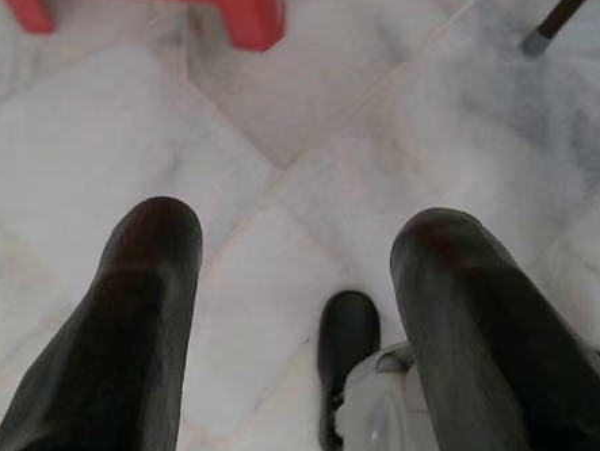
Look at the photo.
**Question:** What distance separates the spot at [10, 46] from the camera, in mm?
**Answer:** Approx. 668 millimetres.

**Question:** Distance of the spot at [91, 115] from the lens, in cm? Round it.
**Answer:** Approx. 66 centimetres.

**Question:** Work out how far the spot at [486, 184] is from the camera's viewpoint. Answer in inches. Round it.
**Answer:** Approx. 26 inches.

